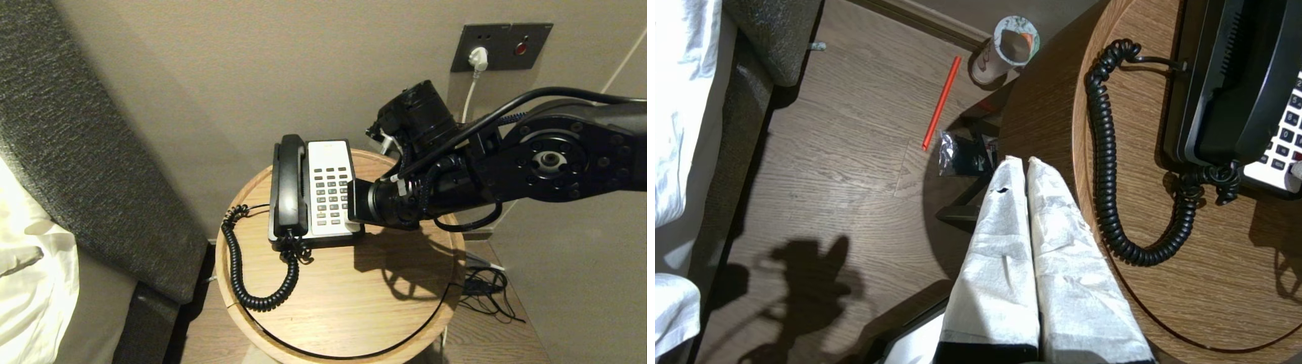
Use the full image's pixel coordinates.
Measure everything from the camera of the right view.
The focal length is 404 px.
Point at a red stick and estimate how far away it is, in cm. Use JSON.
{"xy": [942, 103], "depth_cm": 91.9}
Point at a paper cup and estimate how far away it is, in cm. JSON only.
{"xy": [1011, 50], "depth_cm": 79.3}
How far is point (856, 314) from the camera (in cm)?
84.4
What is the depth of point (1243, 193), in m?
0.391
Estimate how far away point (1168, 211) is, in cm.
35.0
